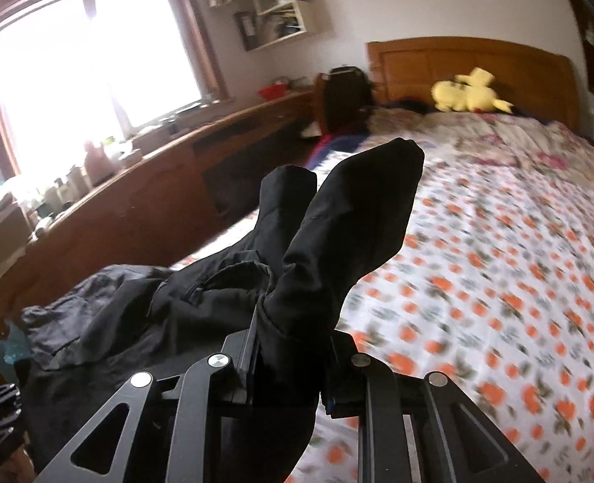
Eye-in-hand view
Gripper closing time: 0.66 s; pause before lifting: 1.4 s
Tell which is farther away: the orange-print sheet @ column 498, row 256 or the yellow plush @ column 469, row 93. The yellow plush.
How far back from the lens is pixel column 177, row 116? 51.4 inches.
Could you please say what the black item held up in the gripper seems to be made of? It seems to be made of fabric.
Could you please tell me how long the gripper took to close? 0.66 s
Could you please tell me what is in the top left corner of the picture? It is a bright window.
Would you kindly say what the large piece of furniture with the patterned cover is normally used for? It is normally used for sleeping or resting.
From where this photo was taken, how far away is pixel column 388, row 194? 4.4 inches.
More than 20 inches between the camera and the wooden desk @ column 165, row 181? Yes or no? Yes.
